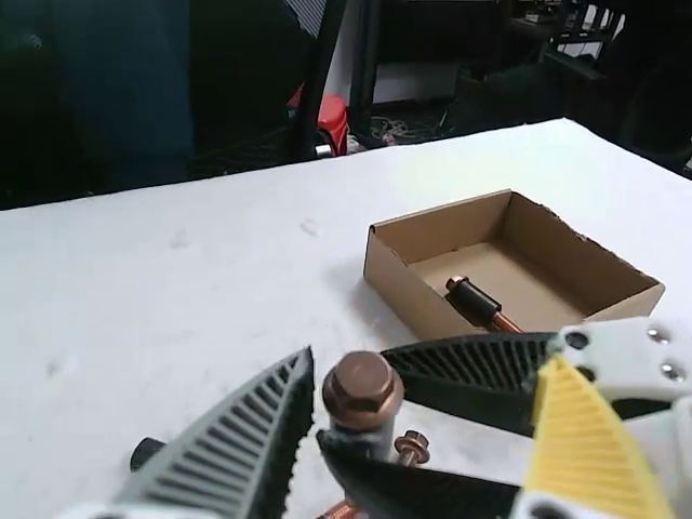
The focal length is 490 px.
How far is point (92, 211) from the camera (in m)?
0.43
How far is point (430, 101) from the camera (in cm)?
219.9
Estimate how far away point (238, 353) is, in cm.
32.1
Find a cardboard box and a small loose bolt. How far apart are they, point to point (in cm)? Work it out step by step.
Cardboard box: at (389, 261), depth ≈ 35.0 cm
Small loose bolt: at (411, 446), depth ≈ 26.2 cm
Difference across the image ≈ 9.9 cm
Depth difference = 35.0 - 26.2 = 8.8 cm
Straight-line distance = √(difference across the image² + depth difference²) = √(9.9² + 8.8²) = 13.2 cm
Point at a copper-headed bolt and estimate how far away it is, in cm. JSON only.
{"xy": [362, 385], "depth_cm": 12.3}
